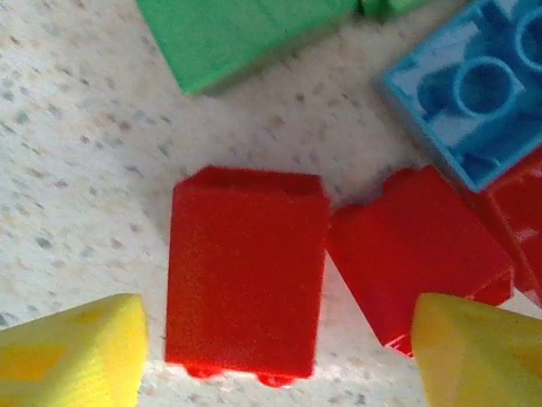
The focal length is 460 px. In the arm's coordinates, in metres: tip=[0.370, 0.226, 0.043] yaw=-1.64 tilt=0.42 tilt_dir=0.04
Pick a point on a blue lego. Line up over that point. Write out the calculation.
Blue lego: at (517, 72)
Going straight down, the gripper lands at: (279, 317)
Gap right in the image: about 0.050 m
Gap up in the image: about 0.050 m
Image right, in the arm's axes = (cos(yaw), sin(yaw)) = (cos(-1.64), sin(-1.64)) = (-0.069, -0.998)
Image up, in the arm's axes = (-sin(yaw), cos(yaw)) = (0.998, -0.069)
Move = gap right * image right + gap up * image up = 0.050 * (-0.069, -0.998) + 0.050 * (0.998, -0.069) = (0.046, -0.053) m
Target = tip + move = (0.370, 0.226) + (0.046, -0.053) = (0.416, 0.173) m
Length of the move = sqrt(0.046^2 + (-0.053)^2) = 0.070 m
Lined up before the move (within 0.02 m)? 0.070 >= 0.02, so no
